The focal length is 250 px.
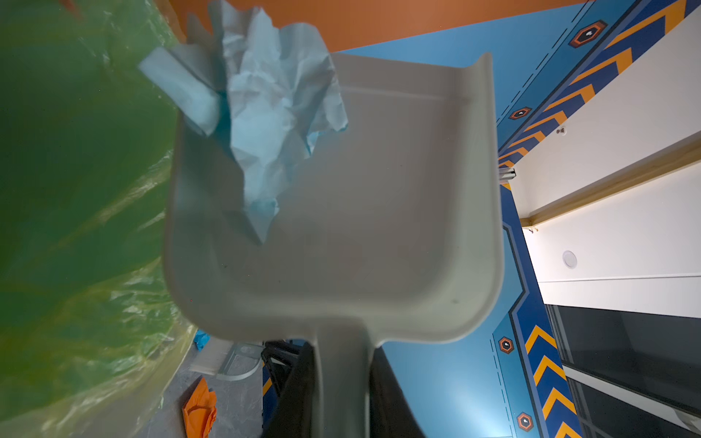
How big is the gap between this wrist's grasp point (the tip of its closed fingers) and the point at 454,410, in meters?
0.926

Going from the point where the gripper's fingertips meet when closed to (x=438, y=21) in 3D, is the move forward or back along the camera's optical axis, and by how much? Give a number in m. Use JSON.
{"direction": "forward", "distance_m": 0.269}

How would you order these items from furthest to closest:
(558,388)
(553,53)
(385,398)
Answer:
1. (558,388)
2. (553,53)
3. (385,398)

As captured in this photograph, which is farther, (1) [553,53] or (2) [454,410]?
(2) [454,410]

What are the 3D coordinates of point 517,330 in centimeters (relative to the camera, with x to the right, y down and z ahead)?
(56.4, 34.8, 78.7)

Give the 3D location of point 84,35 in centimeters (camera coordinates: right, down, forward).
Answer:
(-16.4, -10.6, 15.6)

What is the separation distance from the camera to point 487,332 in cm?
80.0

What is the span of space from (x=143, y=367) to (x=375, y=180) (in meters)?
0.139

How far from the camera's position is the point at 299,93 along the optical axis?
96 millimetres

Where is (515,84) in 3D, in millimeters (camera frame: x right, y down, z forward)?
(355, -247, 499)

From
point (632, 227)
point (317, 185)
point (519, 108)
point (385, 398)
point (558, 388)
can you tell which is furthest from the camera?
point (632, 227)

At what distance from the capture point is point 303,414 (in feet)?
0.227

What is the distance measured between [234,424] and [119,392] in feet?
2.181

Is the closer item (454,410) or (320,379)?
(320,379)

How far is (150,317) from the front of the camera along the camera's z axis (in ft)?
0.436

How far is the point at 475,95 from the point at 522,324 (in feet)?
3.088

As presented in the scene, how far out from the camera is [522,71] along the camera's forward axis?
0.468 metres

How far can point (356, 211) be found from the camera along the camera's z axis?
9.8 cm

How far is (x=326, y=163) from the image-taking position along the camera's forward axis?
0.324ft

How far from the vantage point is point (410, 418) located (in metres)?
0.063

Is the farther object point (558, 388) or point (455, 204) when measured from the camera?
point (558, 388)

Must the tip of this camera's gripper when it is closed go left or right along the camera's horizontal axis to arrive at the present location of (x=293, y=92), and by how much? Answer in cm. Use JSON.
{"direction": "left", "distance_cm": 1.8}

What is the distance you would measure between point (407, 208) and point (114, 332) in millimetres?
150

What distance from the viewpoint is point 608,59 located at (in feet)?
1.517

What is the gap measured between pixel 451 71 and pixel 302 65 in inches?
2.55

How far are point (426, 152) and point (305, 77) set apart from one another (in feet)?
0.187

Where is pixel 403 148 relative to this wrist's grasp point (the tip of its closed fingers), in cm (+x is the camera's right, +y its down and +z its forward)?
(2.7, -7.7, 1.1)
